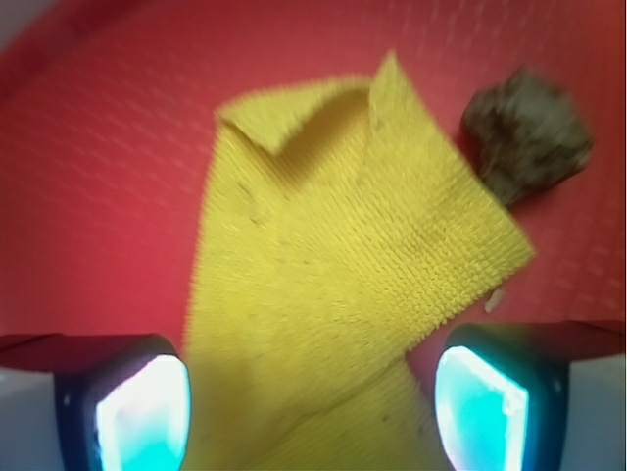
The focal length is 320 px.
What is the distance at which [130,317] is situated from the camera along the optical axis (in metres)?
0.12

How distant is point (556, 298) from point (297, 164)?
95 mm

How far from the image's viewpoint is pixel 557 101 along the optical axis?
3.16 inches

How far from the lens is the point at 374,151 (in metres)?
0.10

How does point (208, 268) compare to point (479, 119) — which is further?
point (208, 268)

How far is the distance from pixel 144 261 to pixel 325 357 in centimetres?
8.0

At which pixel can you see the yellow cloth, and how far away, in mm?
[343,285], 104 mm

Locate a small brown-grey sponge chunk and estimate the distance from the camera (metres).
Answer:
(526, 132), 0.080 metres

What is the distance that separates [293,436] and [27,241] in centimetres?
14.4

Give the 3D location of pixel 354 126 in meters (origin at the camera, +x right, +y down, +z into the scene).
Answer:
(0.019, -0.038, 0.106)

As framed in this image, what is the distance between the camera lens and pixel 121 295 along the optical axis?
0.13 metres

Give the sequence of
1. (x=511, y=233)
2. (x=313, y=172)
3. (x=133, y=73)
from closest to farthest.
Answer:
(x=511, y=233)
(x=313, y=172)
(x=133, y=73)

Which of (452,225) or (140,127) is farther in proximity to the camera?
(140,127)

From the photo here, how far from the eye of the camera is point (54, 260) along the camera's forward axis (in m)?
0.14

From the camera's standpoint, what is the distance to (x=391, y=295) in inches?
4.03

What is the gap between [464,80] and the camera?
0.360ft

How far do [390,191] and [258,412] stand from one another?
0.08 meters

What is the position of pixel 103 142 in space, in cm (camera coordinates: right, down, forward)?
(-8.5, -4.3, 13.7)

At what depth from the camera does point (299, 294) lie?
0.346ft
